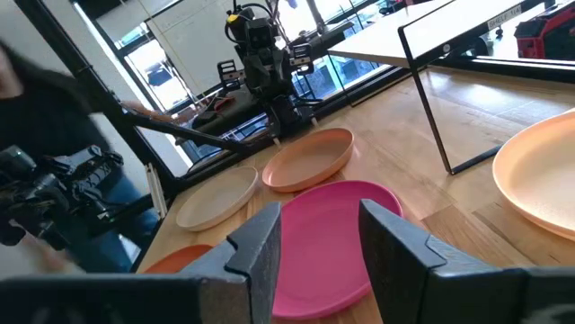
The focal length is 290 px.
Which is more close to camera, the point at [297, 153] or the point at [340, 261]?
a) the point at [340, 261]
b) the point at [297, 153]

a)

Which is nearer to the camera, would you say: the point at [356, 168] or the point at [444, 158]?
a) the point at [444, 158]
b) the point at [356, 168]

a)

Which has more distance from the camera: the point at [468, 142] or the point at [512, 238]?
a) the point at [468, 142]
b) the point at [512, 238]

a)

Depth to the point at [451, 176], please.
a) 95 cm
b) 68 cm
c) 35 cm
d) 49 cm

c)

